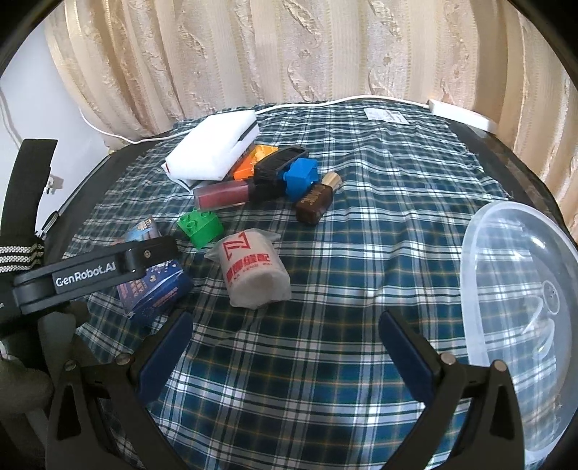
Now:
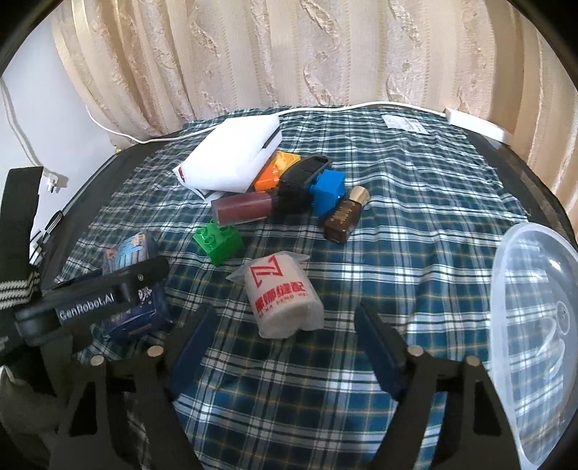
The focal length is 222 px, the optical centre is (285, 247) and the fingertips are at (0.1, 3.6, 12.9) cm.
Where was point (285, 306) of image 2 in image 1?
[250, 274]
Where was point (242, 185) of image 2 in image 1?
[219, 173]
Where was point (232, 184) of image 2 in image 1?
[210, 174]
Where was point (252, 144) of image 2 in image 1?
[229, 137]
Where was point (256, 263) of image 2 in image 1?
[228, 239]
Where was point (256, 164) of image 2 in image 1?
[232, 155]
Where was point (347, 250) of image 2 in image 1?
[318, 229]
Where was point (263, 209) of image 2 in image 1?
[240, 195]
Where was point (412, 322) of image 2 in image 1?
[381, 295]
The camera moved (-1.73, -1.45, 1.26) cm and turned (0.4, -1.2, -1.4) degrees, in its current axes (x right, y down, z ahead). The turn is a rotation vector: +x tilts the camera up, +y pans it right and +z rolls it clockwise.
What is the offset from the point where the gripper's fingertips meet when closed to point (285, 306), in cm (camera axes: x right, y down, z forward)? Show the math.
Match in image 1: (250, 274)
Lens distortion: small
Corrected for the turn = (250, 274) rotated by (-0.4, 1.2, 1.4) degrees = (254, 275)
Parallax in x = 254 − 285 = -31 px
Pixels from centre = 254 − 285 = -31 px
Depth = (focal length × move right − pixels from centre × move ahead) ÷ parallax = (222 × (-1.73) − (-31) × 1.26) ÷ (-31) = (-384.06 − (-39.06)) ÷ (-31) = -345 ÷ (-31) = 11.1 cm
Right of the camera = (x − centre x) × depth ÷ focal length = (285 − 285) × 11.1 ÷ 222 = 0.0 cm
Down from the camera = (y − centre y) × depth ÷ focal length = (306 − 247) × 11.1 ÷ 222 = 2.9 cm
From the fingertips = (right, down, depth) − fingertips = (0.0, 2.9, 11.1) − (0.1, 3.6, 12.9) = (-0.1, -0.7, -1.8) cm
Between the fingers? maybe
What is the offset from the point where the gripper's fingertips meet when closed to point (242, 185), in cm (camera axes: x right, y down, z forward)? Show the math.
Match in image 1: (219, 173)
Lens distortion: too large to triangulate
Depth ≈ 15.7 cm
Right of the camera = (x − centre x) × depth ÷ focal length = (242 − 285) × 15.7 ÷ 222 = -3.0 cm
Down from the camera = (y − centre y) × depth ÷ focal length = (185 − 247) × 15.7 ÷ 222 = -4.4 cm
From the fingertips = (right, down, depth) − fingertips = (-3.0, -4.4, 15.7) − (0.1, 3.6, 12.9) = (-3.1, -8.0, 2.8) cm
Between the fingers? no
